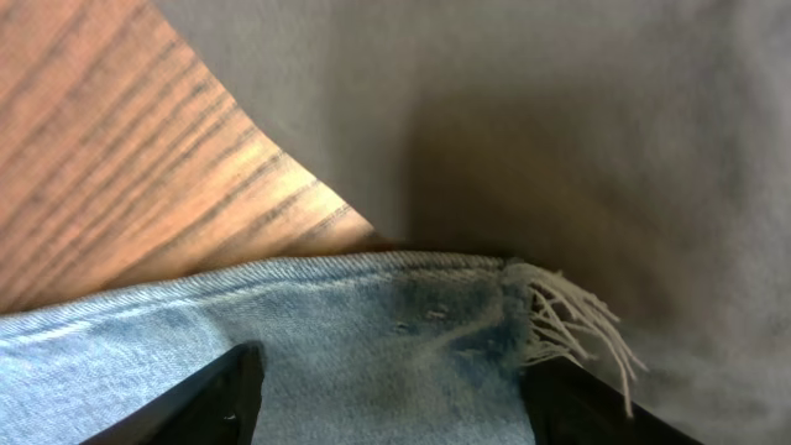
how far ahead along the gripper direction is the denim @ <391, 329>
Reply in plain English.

The fingertips would draw level with the denim @ <391, 329> after a forward move of 6 mm.

